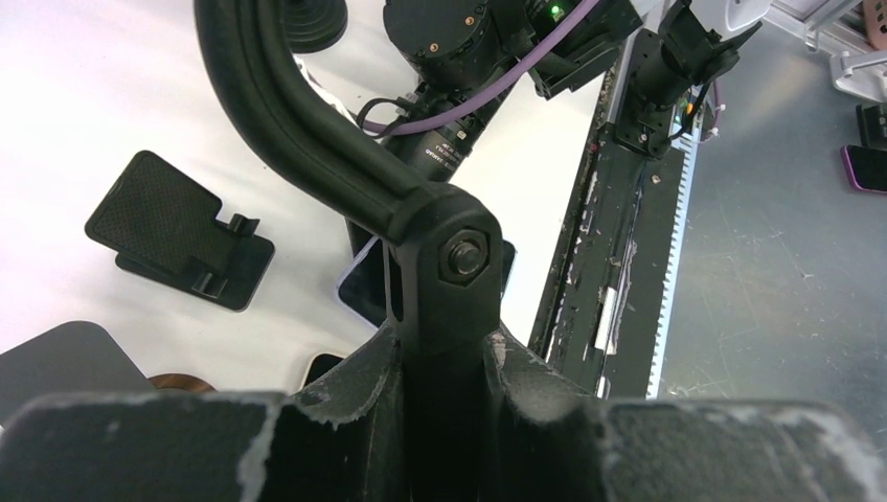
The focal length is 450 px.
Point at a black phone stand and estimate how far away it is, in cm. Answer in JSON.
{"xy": [201, 255], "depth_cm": 33.7}
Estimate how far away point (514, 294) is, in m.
0.463
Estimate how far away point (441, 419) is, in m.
0.101
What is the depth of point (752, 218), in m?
0.571
